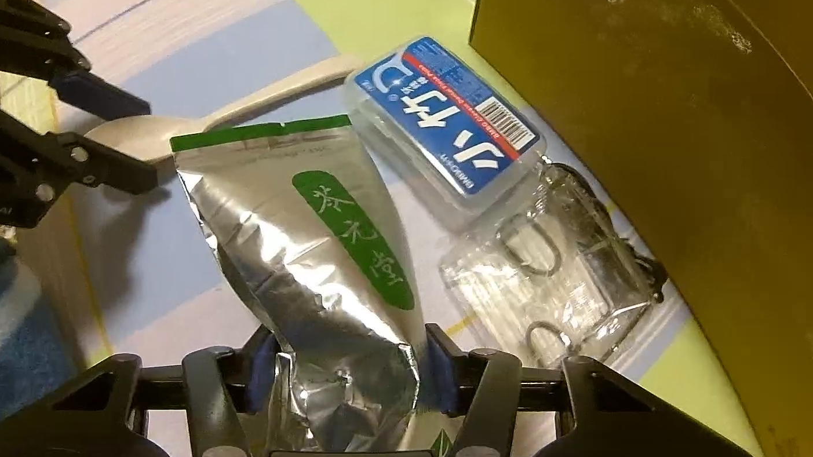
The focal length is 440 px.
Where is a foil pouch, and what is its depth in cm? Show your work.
Position in the image: (292, 205)
Edges: (251, 309), (409, 257)
Span in pixels = √((409 − 251)² + (309 − 257)²) = 166 px
True span ≈ 4.5 cm
Distance = focal length × true span ÷ span in pixels = 440 × 4.5 ÷ 166 = 11.9 cm
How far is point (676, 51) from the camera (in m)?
0.10
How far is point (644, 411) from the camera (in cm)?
6.1
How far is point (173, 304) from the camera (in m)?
0.16
